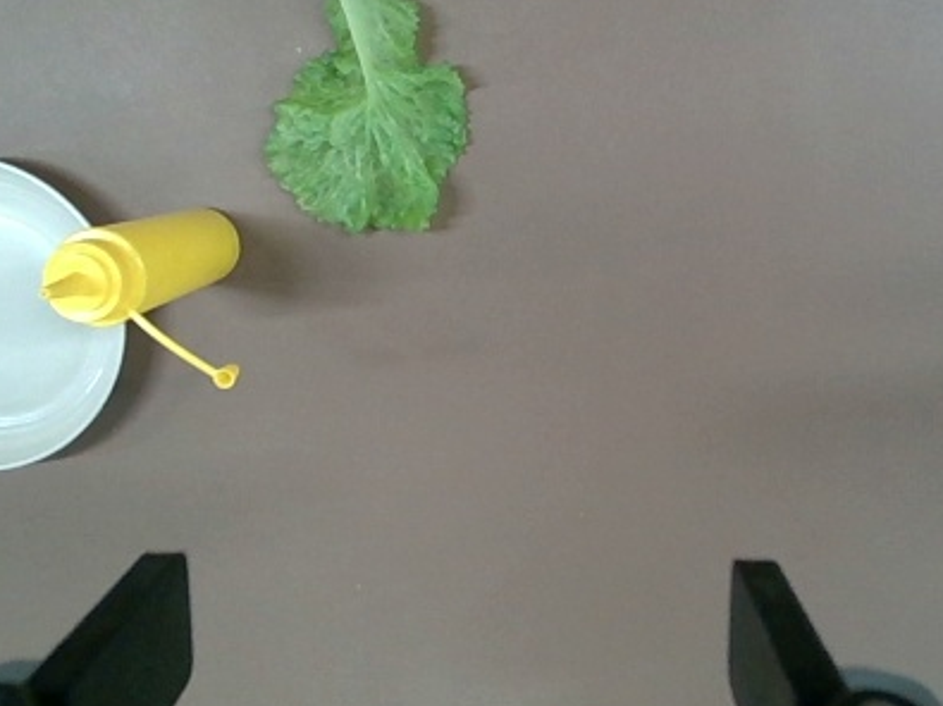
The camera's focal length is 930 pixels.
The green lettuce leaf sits 40.9 centimetres from the gripper's fingertips.
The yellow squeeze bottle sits 33.8 centimetres from the gripper's fingertips.
